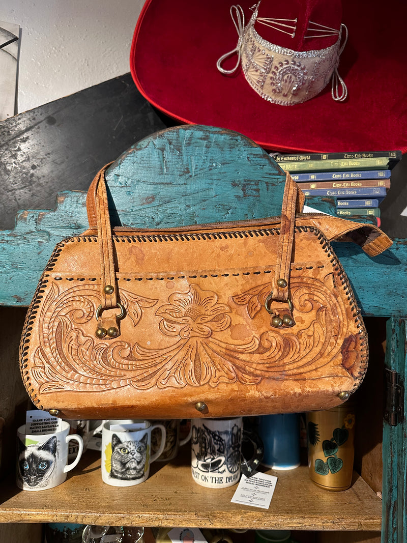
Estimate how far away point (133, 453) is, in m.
0.763
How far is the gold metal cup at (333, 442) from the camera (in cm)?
76.4
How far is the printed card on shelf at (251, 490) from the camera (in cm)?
73.1
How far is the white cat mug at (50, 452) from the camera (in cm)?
73.9
